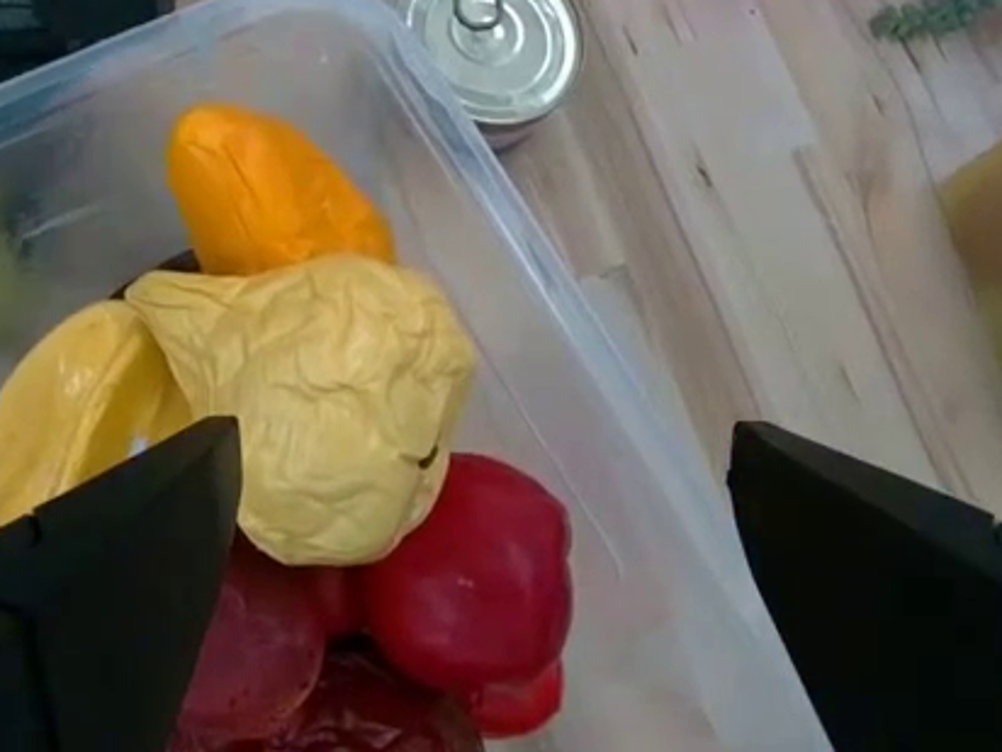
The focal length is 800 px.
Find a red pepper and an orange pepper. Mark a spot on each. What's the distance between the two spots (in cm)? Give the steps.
Red pepper: pixel (473, 570), depth ≈ 19.9 cm
Orange pepper: pixel (271, 188), depth ≈ 19.6 cm
Difference across the image ≈ 10.8 cm
Depth difference = 19.9 − 19.6 = 0.3 cm
Distance = √(difference across the image² + depth difference²) = √(10.8² + 0.3²) = 10.8 cm
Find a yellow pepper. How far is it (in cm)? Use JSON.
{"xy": [327, 412], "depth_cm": 16.8}
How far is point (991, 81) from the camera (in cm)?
43.7
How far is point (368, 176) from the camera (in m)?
0.351
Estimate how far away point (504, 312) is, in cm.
34.9
